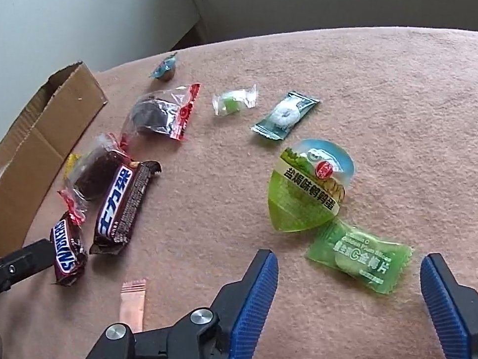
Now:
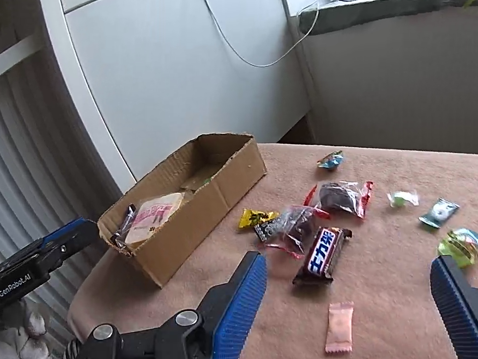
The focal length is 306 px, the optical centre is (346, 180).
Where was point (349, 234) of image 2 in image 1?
[158, 167]
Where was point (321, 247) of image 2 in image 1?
[113, 195]
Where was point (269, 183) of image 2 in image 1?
[105, 114]
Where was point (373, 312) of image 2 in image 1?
[170, 296]
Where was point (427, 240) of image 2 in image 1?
[260, 163]
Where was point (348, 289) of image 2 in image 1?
[146, 256]
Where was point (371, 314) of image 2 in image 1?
[168, 300]
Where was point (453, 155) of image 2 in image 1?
[327, 31]
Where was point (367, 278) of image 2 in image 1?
[169, 237]
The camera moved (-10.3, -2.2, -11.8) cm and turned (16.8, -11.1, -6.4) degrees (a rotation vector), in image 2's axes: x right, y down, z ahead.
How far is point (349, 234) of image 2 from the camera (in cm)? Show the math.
Match in image 1: (158, 167)
Lens distortion: too large to triangulate
Depth by eye ≈ 32.7 cm
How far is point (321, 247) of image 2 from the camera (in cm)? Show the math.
Match in image 1: (113, 195)
Lens distortion: too large to triangulate
Depth by eye ≈ 30.2 cm
